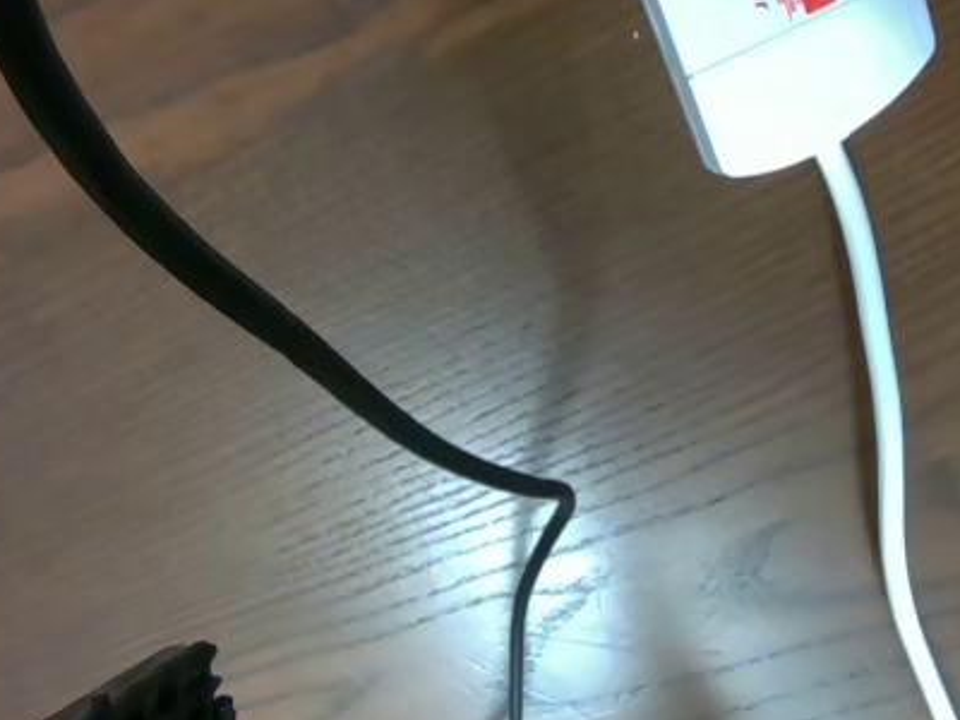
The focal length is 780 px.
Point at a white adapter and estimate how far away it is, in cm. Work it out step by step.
Location: (798, 54)
Opposite edges: (673, 79), (913, 79)
Apparent size = 913 − 673 = 240 px
Actual size ≈ 6.0 cm
Distance = focal length × actual size ÷ apparent size = 780 × 6.0 ÷ 240 = 19.5 cm
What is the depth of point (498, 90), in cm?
21.7
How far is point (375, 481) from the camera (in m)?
0.26
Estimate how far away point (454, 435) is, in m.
0.25
